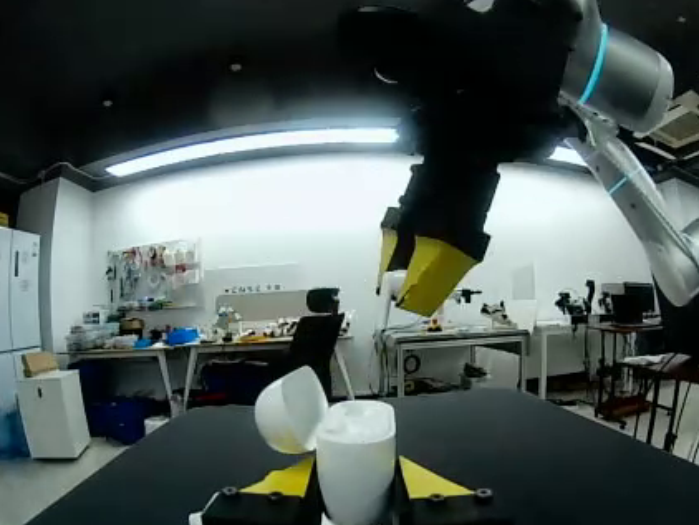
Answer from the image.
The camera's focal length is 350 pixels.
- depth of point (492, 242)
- 322.6 centimetres.
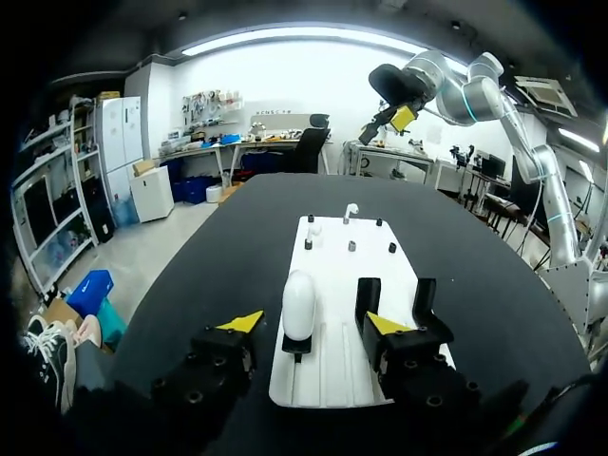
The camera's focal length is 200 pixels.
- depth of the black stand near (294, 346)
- 12.8 centimetres.
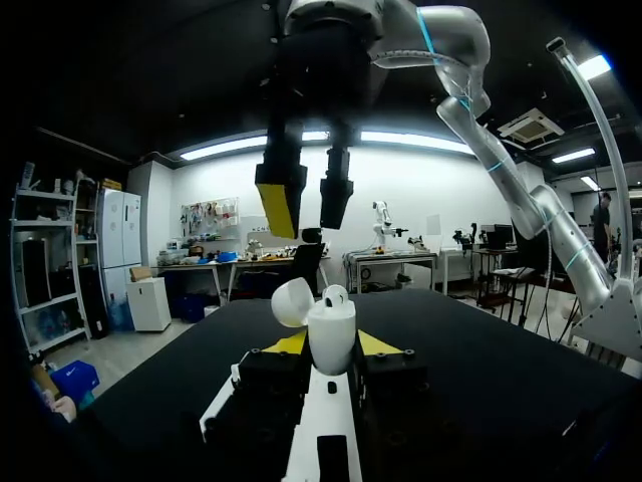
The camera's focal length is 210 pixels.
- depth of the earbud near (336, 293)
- 11.1 centimetres.
